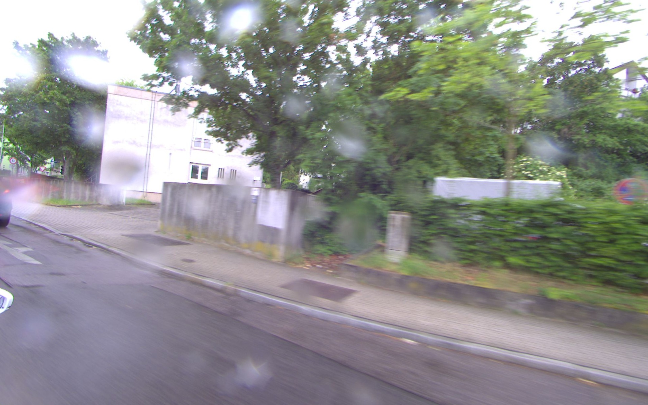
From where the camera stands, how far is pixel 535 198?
23.4ft

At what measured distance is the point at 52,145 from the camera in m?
28.2

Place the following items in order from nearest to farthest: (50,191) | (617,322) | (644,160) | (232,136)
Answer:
(617,322) < (232,136) < (50,191) < (644,160)

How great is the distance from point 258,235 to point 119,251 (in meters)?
3.30

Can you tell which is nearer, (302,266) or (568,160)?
(302,266)

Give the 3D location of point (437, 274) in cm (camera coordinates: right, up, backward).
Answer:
(224, -121, -666)

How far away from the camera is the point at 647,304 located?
18.8ft

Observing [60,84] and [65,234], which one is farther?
[60,84]

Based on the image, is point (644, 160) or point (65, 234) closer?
point (65, 234)

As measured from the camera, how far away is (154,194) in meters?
27.5

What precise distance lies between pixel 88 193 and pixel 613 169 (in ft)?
131

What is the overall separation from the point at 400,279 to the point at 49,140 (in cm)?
3000

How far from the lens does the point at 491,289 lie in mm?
6110

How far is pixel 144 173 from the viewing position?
27245 mm

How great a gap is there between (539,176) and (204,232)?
2206 cm

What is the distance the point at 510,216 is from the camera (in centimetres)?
692

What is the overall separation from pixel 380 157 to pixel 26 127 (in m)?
27.7

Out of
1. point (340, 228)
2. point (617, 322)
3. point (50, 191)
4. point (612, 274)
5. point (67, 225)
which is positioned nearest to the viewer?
point (617, 322)

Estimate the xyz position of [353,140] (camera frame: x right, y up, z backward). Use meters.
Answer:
(0.82, 1.99, -9.67)

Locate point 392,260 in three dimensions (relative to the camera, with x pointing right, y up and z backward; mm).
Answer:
(1474, -1037, -7323)

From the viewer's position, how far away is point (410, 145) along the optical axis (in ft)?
37.1

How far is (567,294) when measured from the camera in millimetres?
5770

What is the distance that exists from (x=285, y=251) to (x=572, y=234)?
6.13 meters
